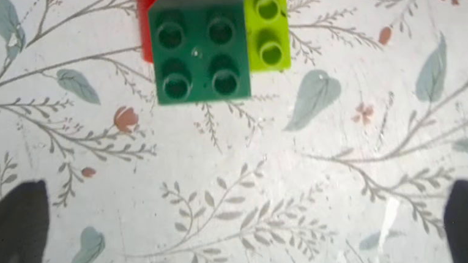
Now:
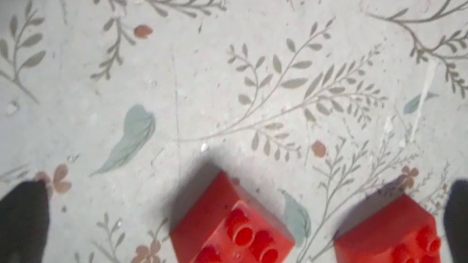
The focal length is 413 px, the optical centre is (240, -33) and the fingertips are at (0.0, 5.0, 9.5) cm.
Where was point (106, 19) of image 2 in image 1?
[60, 164]
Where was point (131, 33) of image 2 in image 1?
[80, 173]
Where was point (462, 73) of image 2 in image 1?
[436, 212]
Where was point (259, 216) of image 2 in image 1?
out of view
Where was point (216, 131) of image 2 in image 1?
[157, 251]
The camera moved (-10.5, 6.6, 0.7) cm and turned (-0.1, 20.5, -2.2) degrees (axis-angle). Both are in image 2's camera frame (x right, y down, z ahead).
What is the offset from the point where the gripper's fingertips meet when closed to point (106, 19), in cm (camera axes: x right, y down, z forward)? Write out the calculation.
In image 1: (60, 164)
Lens distortion: small
With the camera's turn undone = (60, 164) rotated by (0.1, -20.5, 2.2) degrees = (-170, 206)
Shift in x = -170 − 106 = -276 px
Pixels from centre = -170 − 240 = -410 px
Depth = (focal length × move right − pixels from centre × move ahead) / shift = (413 × (-10.5) − (-410) × 0.7) / (-276) = (-4336.5 − (-287)) / (-276) = -4049.5 / (-276) = 14.7 cm
Right of the camera ≈ -4.8 cm
Down from the camera ≈ 1.7 cm
From the fingertips = (right, down, depth) − fingertips = (-4.8, 1.7, 14.7) − (0.0, 5.0, 9.5) = (-4.8, -3.3, 5.2) cm
Between the fingers? no
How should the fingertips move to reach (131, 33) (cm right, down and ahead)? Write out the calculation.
In image 1: (80, 173)
Lens distortion: small
With the camera's turn undone = (80, 173) rotated by (0.1, -20.5, 2.2) degrees = (-138, 213)
Shift in x = -138 − 131 = -269 px
Pixels from centre = -138 − 240 = -378 px
Depth = (focal length × move right − pixels from centre × move ahead) / shift = (413 × (-10.5) − (-378) × 0.7) / (-269) = (-4336.5 − (-264.6)) / (-269) = -4071.9 / (-269) = 15.1 cm
Right of the camera = (x − centre x) × depth / focal length = (131 − 240) × 15.1 / 413 = -4.0 cm
Down from the camera = (y − centre y) × depth / focal length = (33 − (-33)) × 15.1 / 413 = 2.4 cm
From the fingertips = (right, down, depth) − fingertips = (-4.0, 2.4, 15.1) − (0.0, 5.0, 9.5) = (-4.0, -2.6, 5.6) cm
Between the fingers? no
